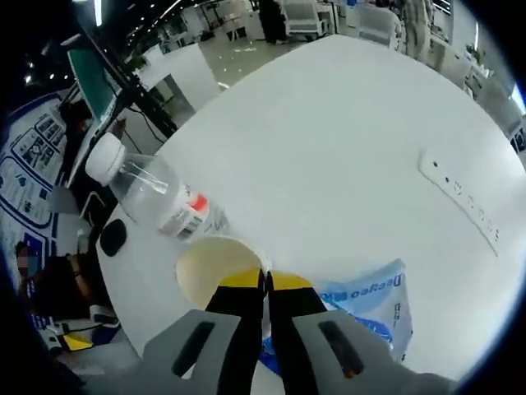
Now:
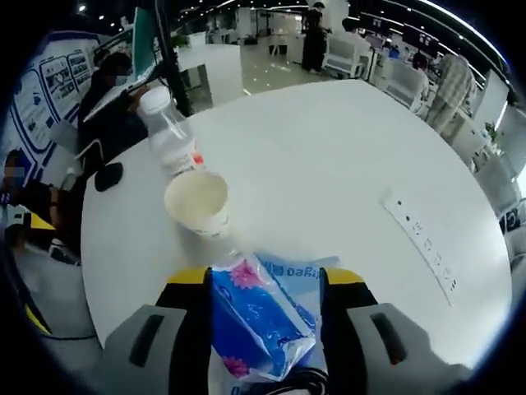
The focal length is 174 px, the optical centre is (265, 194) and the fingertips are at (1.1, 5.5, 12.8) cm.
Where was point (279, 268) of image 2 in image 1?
[342, 295]
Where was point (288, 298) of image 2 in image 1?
[360, 321]
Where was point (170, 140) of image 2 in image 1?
[152, 198]
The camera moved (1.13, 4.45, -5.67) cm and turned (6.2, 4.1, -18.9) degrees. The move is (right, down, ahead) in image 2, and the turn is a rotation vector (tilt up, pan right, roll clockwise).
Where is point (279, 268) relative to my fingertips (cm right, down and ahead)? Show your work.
In image 1: (342, 295)
Lens distortion: too large to triangulate
Estimated depth: about 18.4 cm
Right of the camera: about 1.6 cm
Down from the camera: about 8.5 cm
Offset = (right, down, depth) - fingertips = (1.6, 8.5, 18.4) - (1.1, 5.5, 12.8) = (0.5, 3.0, 5.6) cm
Between the fingers? no
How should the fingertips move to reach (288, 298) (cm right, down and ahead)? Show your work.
In image 1: (360, 321)
Lens distortion: too large to triangulate
Estimated depth: about 16.6 cm
Right of the camera: about 2.5 cm
Down from the camera: about 11.5 cm
Offset = (right, down, depth) - fingertips = (2.5, 11.5, 16.6) - (1.1, 5.5, 12.8) = (1.4, 6.0, 3.8) cm
Between the fingers? no
